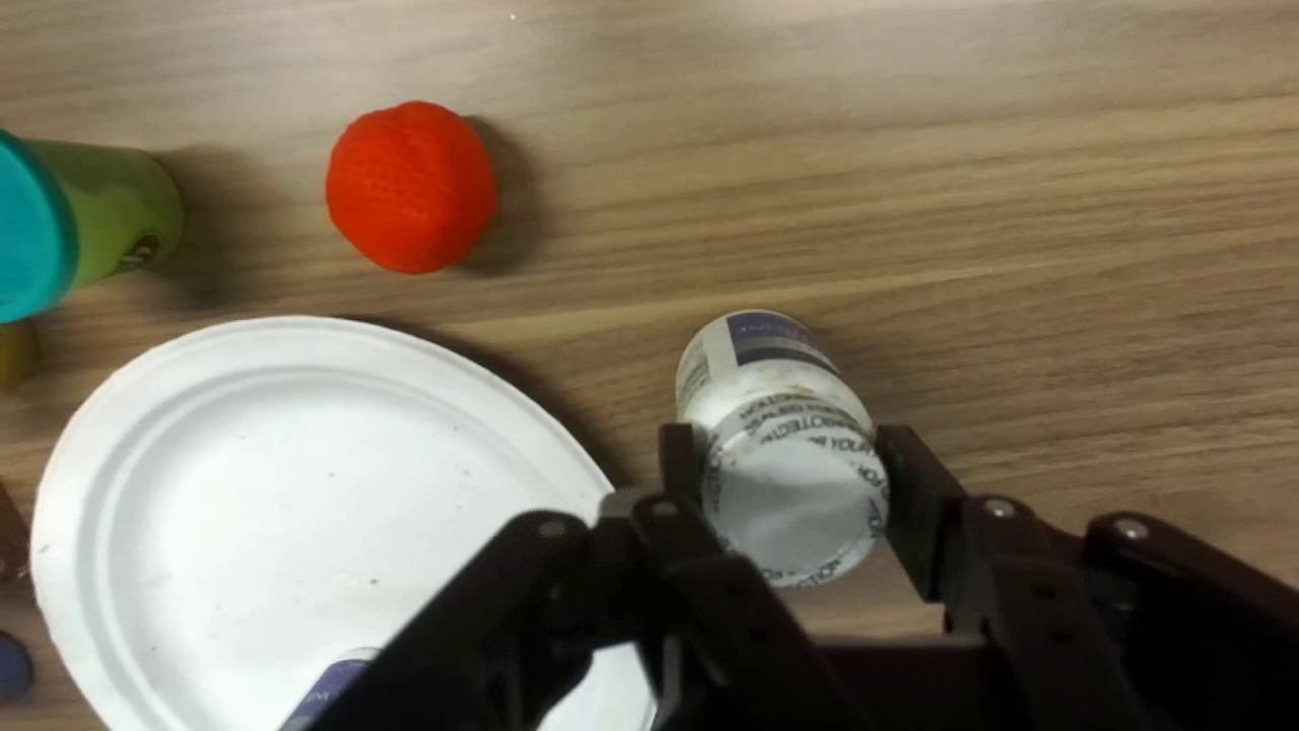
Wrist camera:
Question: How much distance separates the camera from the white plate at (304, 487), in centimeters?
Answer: 26.1 cm.

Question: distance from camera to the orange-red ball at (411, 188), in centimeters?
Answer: 18.4 cm.

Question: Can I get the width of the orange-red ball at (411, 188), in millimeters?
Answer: 44 mm.

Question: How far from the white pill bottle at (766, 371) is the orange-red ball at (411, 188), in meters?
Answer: 0.098 m.

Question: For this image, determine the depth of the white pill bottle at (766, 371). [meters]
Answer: 0.171 m.

